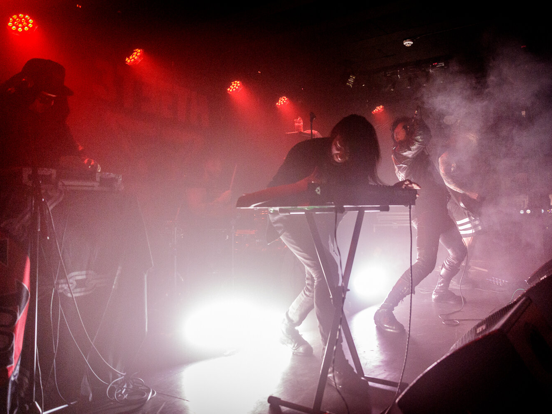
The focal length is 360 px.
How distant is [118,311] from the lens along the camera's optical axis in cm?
224

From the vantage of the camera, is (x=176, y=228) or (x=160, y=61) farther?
(x=160, y=61)

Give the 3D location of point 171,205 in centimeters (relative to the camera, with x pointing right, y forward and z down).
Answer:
(-170, 595, -2)

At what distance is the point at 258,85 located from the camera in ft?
24.8

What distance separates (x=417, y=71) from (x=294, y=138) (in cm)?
302

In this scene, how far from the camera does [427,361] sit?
8.19 ft

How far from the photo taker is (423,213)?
350cm

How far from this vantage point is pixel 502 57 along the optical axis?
22.9ft

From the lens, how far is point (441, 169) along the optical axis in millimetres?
4550

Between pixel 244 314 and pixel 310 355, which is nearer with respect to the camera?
pixel 310 355

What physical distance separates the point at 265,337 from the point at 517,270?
4603 millimetres

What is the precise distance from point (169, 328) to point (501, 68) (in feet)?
25.2

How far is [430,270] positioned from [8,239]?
324cm

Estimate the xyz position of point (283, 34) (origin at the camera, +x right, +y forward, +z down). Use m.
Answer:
(0.14, 6.43, -3.08)

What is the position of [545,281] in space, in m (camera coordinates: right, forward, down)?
(1.44, 1.88, 0.40)

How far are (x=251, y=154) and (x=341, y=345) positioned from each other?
238 inches

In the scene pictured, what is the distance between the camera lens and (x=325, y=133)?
887 centimetres

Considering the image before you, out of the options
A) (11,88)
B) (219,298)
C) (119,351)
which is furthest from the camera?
(219,298)

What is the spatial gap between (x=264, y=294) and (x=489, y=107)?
20.3 ft

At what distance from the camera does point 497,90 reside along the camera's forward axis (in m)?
7.27

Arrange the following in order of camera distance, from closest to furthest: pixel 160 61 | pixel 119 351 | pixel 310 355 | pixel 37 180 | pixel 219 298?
pixel 37 180, pixel 119 351, pixel 310 355, pixel 219 298, pixel 160 61

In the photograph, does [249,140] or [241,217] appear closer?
[241,217]

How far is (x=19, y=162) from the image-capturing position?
3.20 meters
